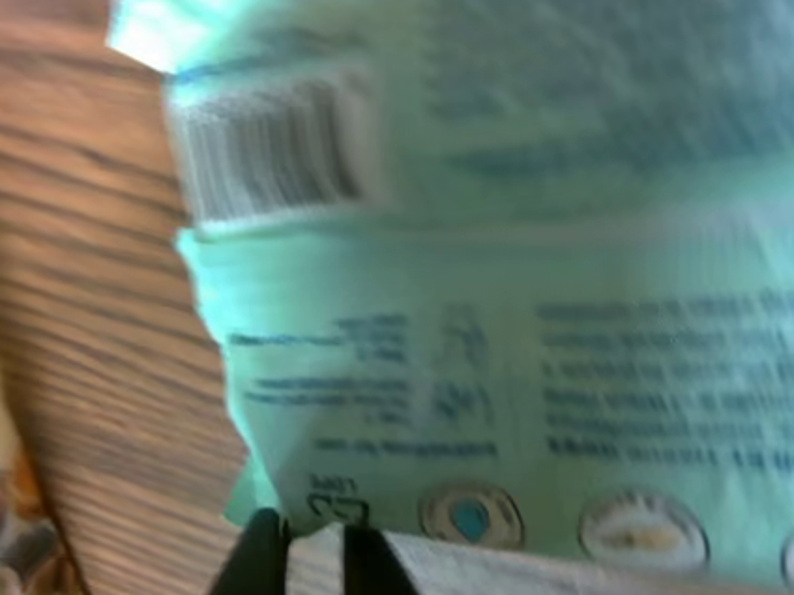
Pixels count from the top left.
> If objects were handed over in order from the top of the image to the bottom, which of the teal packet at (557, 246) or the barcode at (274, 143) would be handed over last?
the teal packet
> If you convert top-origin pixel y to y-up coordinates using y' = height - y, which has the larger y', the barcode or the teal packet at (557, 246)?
the barcode
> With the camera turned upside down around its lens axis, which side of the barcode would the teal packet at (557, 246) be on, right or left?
left
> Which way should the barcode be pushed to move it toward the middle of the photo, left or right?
right
